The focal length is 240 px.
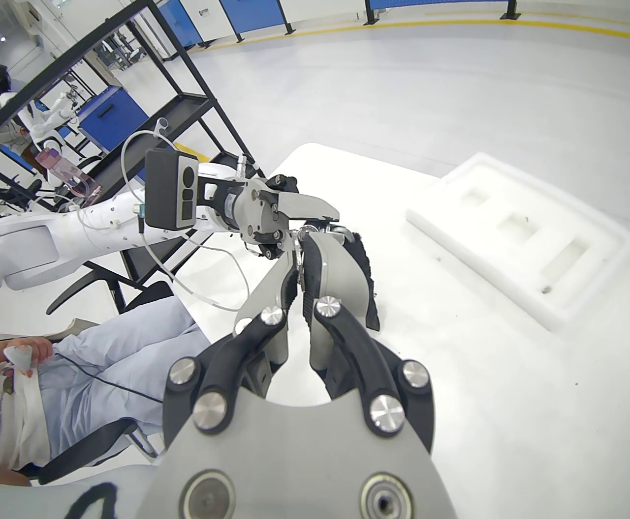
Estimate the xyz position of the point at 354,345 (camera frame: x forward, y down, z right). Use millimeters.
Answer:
(73, 29, 16)

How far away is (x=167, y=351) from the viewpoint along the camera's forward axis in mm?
611

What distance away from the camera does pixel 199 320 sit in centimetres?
54.9

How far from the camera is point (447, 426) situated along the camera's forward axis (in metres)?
0.31

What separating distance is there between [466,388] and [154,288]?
96.3 centimetres

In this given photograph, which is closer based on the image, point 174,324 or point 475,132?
point 174,324

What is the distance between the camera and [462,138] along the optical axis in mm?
1315

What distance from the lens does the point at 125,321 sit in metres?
0.68

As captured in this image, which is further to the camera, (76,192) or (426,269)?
(76,192)

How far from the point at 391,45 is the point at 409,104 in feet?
3.60

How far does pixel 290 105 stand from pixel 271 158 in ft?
2.48

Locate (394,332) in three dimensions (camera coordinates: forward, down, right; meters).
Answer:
(0.399, 0.138, 0.155)

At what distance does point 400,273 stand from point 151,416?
2.175 ft

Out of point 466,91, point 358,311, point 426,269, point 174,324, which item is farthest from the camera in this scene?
point 466,91

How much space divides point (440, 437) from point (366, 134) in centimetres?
173.4

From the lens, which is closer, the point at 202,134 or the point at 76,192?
the point at 76,192

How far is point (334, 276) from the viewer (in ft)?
0.33

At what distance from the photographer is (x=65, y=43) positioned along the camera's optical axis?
3.81m

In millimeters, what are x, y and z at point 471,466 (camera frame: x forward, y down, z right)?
(282, 285, 225)

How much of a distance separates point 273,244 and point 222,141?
247.4 centimetres

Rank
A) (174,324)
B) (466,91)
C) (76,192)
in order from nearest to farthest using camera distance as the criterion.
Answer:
(174,324), (76,192), (466,91)

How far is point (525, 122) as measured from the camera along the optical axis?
121.1cm

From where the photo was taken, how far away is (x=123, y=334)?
2.161 feet
